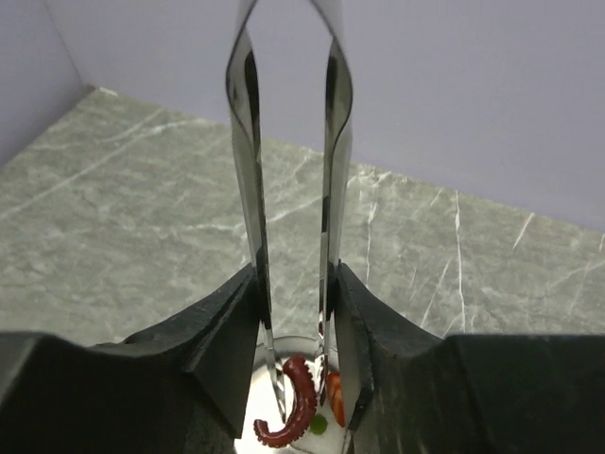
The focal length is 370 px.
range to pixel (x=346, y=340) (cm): 9.7
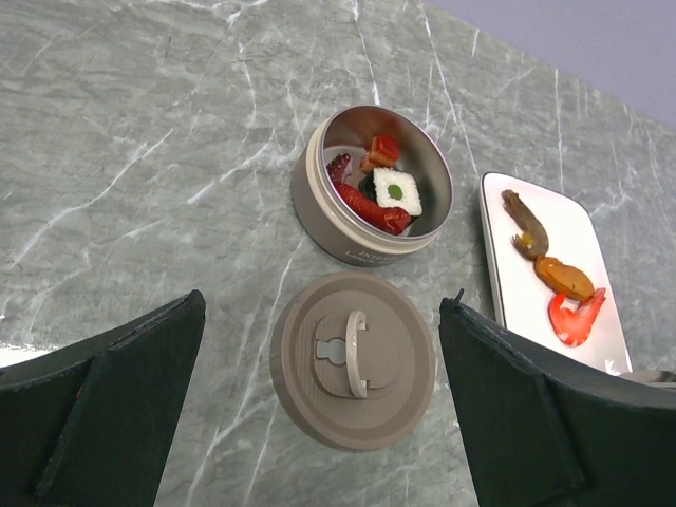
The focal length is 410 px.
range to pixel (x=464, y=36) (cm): 50.9
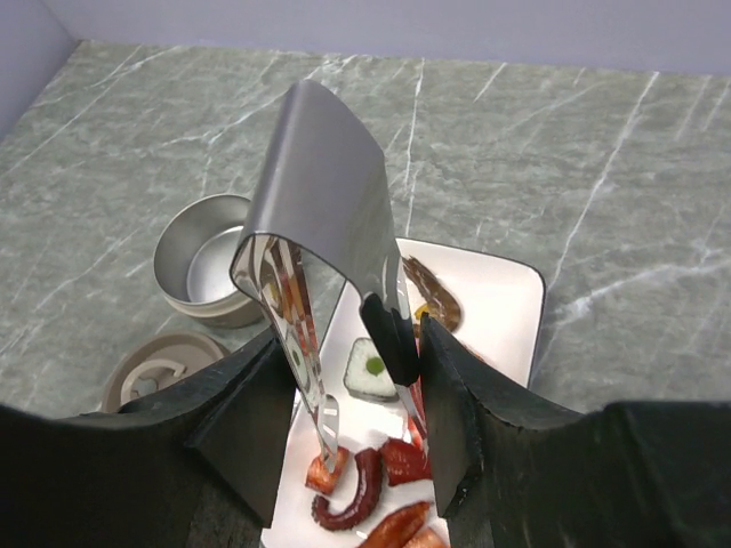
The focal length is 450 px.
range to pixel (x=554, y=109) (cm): 44.9
